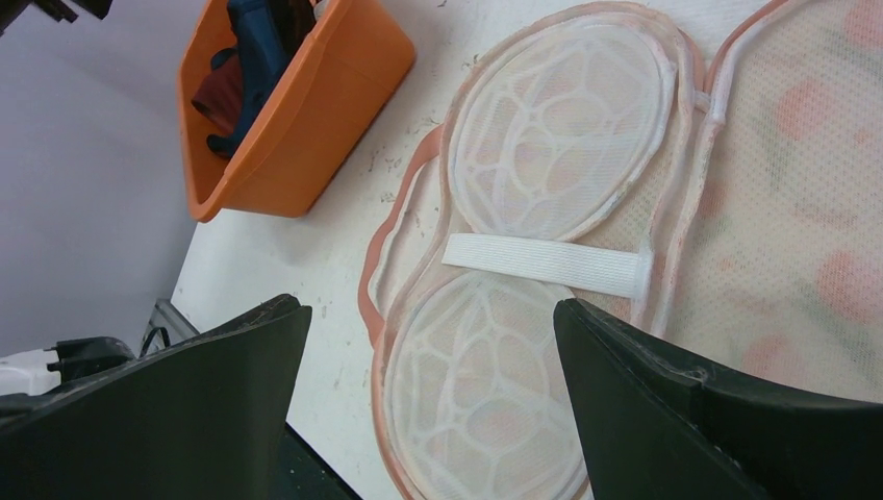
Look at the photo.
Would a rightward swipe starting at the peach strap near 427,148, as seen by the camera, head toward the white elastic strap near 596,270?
yes

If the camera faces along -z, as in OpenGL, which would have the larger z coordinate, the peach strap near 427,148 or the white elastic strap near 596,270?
the white elastic strap

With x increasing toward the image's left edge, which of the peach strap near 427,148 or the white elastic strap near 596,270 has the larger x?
the peach strap

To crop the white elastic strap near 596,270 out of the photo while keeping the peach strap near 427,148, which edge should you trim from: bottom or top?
bottom

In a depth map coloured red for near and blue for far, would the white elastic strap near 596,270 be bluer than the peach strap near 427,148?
no

